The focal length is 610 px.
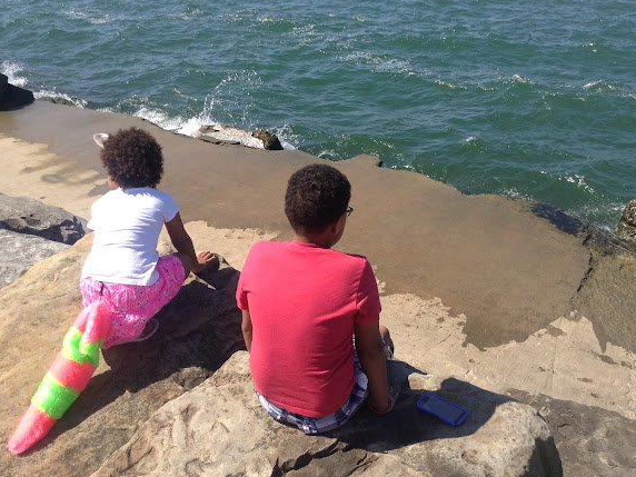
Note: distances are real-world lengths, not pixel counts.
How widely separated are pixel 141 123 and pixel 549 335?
8.35 m

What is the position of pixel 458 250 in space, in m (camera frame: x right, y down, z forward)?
(1.62, 0.14, 7.01)

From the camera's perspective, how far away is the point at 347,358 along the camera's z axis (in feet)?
9.29

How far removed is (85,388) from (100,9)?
64.1 feet

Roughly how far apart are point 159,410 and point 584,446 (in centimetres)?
293

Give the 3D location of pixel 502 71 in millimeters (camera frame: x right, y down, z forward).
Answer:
(4278, -3877, 14066)

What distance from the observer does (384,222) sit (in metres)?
7.56

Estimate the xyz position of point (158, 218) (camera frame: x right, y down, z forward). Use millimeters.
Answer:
(-1018, -128, 3925)

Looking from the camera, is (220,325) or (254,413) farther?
(220,325)

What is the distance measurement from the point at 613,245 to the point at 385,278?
2.95 meters

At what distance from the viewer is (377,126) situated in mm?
12308

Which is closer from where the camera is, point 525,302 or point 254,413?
point 254,413

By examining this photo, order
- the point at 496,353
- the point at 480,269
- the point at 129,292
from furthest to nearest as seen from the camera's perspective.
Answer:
the point at 480,269
the point at 496,353
the point at 129,292

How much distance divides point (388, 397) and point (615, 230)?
655 cm

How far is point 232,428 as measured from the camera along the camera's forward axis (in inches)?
117

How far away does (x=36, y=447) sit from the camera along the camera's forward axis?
11.0 feet

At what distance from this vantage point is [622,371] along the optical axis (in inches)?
209

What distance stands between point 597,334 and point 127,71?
1359cm

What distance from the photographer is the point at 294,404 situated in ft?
9.36

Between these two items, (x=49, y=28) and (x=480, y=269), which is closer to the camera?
(x=480, y=269)

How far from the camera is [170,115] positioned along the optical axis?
13.4m

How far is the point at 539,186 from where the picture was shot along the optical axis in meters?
10.2

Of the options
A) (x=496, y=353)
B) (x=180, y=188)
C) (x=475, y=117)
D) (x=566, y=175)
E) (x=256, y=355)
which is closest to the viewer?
(x=256, y=355)
